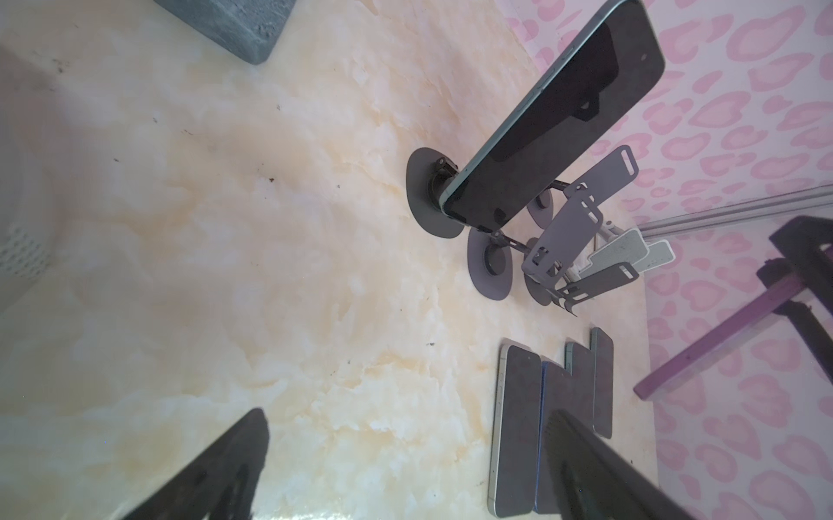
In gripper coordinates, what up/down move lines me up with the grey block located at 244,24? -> 12.4 centimeters up
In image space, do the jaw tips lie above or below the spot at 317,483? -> above
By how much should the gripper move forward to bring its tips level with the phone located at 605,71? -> around 13.2 centimeters
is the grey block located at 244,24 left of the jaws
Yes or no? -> yes
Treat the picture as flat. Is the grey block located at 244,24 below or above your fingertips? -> above
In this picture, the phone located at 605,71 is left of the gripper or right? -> right
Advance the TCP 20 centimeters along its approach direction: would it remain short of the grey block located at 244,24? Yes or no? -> no
